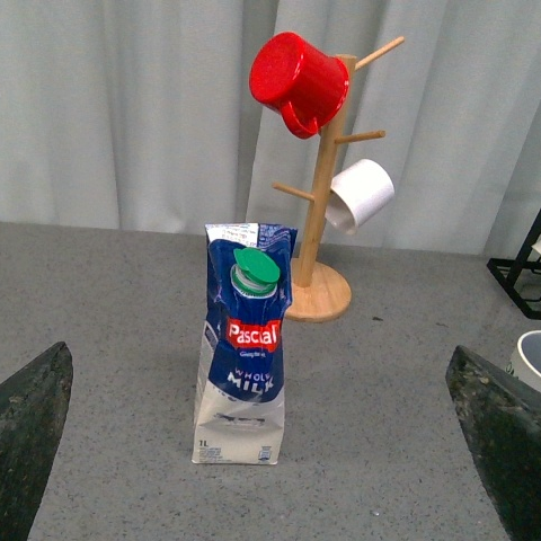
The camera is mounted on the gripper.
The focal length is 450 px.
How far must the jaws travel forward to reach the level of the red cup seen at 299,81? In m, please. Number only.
0.346
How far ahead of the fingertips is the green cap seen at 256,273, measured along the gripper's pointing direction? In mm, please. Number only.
170
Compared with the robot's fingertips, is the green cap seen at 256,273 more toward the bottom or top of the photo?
Top.
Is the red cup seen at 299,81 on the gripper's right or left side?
right
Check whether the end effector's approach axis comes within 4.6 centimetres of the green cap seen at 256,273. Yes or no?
No.
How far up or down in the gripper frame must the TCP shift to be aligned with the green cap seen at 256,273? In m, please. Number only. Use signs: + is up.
-0.074
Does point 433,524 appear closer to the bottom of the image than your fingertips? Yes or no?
Yes.
